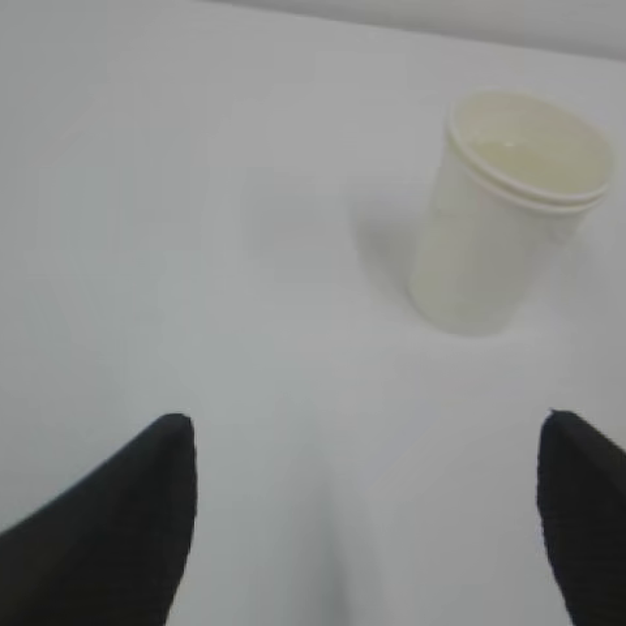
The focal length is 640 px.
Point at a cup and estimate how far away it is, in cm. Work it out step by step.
Pixel: (527, 168)
Opposite edges: (484, 334), (540, 101)
Span in pixels = sqrt((540 - 484)**2 + (334 - 101)**2) = 240 px
True span ~ 10.2 cm
Depth = focal length * true span / span in pixels = 640 * 10.2 / 240 = 27.2 cm
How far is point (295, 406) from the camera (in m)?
0.235
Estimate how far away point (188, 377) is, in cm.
23.3
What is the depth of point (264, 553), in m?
0.195
